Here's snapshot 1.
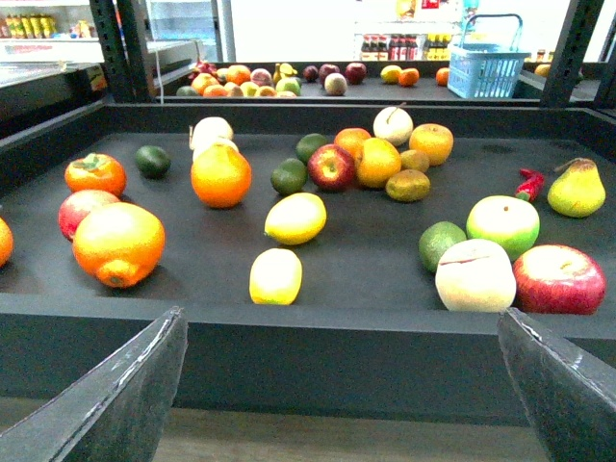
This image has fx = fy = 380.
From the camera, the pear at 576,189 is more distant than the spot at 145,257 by 138mm.
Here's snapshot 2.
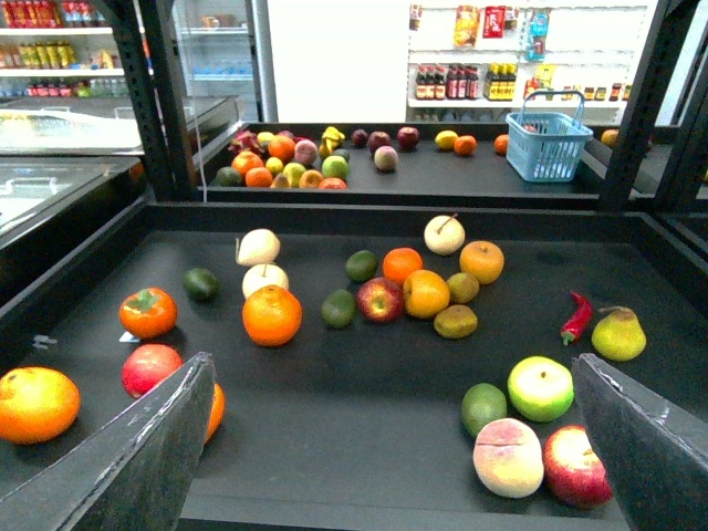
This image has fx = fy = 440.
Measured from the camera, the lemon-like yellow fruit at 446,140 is 1666mm away.
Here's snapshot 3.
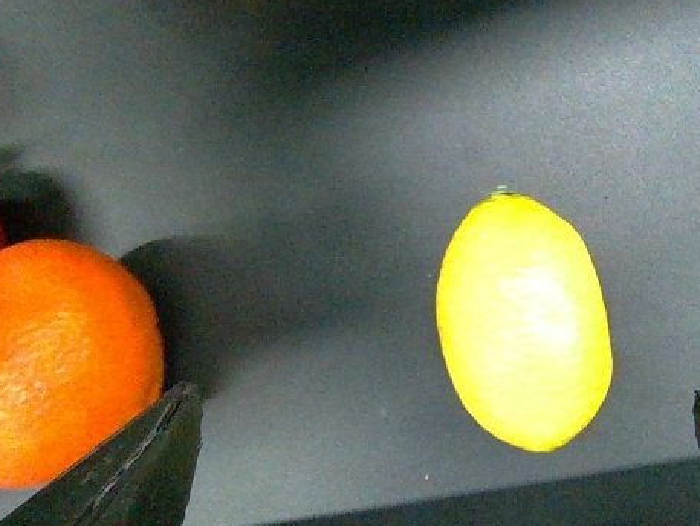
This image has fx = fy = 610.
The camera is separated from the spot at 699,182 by 199mm.
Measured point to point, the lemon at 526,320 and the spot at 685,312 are 70mm apart.
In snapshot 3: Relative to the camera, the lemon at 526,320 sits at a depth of 174mm.
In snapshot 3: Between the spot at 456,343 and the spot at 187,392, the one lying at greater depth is the spot at 456,343.
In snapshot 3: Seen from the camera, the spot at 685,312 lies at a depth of 201mm.
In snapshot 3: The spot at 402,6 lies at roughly 234mm from the camera.
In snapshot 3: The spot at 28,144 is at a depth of 296mm.
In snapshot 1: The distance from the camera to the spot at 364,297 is 436mm.
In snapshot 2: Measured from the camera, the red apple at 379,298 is 742mm away.
